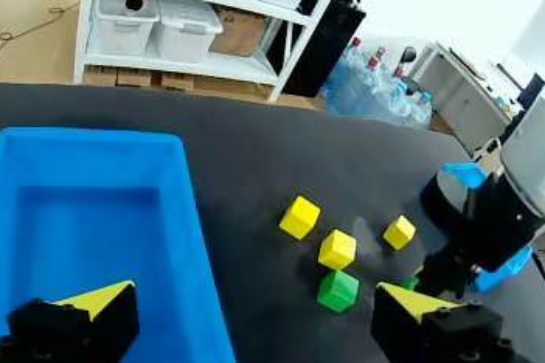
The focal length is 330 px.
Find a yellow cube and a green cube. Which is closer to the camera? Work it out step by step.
Yellow cube: at (337, 253), depth ≈ 33.5 cm
Green cube: at (337, 293), depth ≈ 30.0 cm
Compare the depths: 30.0 < 33.5
Closer to the camera: green cube
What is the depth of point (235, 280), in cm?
30.0
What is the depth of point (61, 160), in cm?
25.9
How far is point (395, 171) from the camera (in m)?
0.551
